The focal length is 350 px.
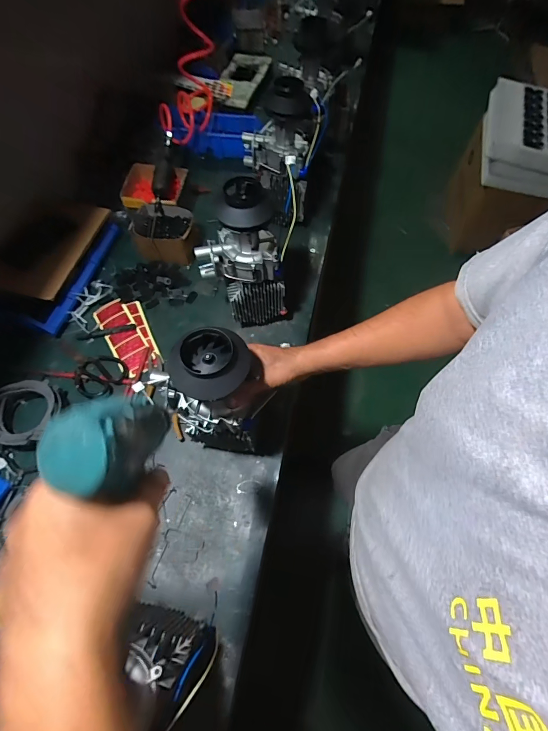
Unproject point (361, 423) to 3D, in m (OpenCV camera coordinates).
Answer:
(0.376, 0.244, 1.492)

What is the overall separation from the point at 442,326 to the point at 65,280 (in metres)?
0.843

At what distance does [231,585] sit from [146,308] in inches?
24.86

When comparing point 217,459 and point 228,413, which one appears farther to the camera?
point 217,459

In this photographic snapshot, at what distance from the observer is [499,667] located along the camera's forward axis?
17.0 centimetres

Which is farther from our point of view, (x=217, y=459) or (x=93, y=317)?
(x=93, y=317)

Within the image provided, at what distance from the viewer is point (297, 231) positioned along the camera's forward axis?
99.5cm

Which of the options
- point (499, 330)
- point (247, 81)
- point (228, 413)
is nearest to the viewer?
point (499, 330)

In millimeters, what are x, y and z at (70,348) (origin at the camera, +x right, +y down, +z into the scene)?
(-466, -40, 833)

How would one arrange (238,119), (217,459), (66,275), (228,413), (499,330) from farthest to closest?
(238,119), (66,275), (217,459), (228,413), (499,330)

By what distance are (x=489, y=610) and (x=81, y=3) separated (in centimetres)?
161.1

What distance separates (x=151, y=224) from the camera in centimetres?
95.0

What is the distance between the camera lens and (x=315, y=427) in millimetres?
1469

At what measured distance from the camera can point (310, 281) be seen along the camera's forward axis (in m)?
0.925

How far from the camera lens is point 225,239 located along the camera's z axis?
702 millimetres

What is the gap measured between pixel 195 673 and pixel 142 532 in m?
0.342

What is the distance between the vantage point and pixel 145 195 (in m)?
0.991

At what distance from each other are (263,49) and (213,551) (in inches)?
72.40

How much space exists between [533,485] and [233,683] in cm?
62.9

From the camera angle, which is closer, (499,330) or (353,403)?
(499,330)

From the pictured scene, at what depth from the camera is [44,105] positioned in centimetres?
97.2

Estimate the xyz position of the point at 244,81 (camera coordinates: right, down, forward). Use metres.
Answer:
(-0.107, -1.060, 1.301)

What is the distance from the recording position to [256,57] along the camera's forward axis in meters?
1.393
